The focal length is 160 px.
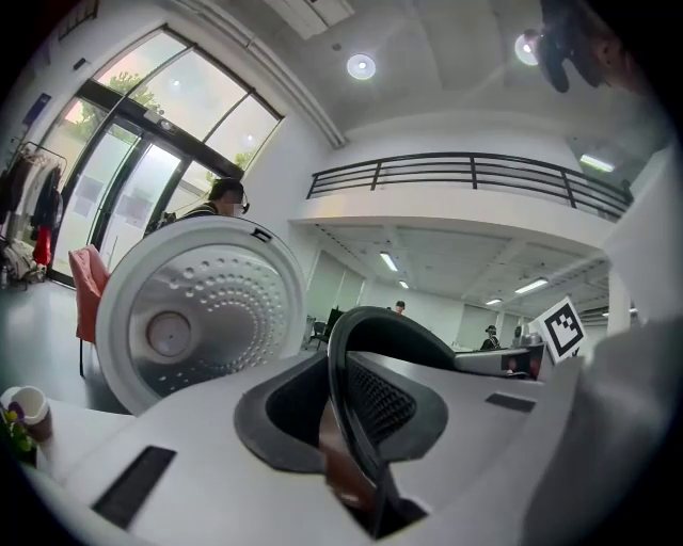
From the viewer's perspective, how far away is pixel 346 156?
3168mm

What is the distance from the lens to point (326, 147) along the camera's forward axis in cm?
347.0

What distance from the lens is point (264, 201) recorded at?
2.670m

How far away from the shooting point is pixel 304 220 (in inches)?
117.39

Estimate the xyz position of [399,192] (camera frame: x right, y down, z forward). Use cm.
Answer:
(85.4, -112.3, 201.1)

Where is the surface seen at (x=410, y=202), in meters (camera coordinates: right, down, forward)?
(0.946, -0.934, 1.899)

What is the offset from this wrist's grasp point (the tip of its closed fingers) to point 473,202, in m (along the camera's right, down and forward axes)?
(1.574, -0.890, 1.355)

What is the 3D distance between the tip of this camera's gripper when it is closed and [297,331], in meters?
0.184

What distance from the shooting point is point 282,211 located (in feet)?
9.863

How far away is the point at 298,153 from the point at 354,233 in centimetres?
217.7

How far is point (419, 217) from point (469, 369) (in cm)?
202.8

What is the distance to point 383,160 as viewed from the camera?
2.496 m

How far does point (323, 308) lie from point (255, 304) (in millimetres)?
4449

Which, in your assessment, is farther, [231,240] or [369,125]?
[369,125]

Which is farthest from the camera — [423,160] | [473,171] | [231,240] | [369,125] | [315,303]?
[315,303]

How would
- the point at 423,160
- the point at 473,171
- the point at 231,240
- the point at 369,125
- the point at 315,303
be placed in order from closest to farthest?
the point at 231,240 < the point at 473,171 < the point at 423,160 < the point at 369,125 < the point at 315,303

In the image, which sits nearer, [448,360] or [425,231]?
[448,360]

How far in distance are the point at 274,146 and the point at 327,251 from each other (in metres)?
2.704

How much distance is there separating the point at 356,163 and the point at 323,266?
2569 millimetres

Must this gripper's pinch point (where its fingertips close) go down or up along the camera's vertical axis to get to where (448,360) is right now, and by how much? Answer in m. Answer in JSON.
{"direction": "down", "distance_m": 0.063}

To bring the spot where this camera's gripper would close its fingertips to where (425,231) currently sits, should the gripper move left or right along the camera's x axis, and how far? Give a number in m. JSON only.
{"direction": "right", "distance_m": 1.451}

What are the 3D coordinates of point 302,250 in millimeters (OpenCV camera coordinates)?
(-805, -534, 3602)

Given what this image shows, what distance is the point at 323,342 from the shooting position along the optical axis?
4.082 meters

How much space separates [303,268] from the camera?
372.7cm

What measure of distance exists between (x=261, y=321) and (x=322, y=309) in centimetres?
439.9

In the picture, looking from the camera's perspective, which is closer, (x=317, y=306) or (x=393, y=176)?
(x=393, y=176)

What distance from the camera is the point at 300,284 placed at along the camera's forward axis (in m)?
0.257
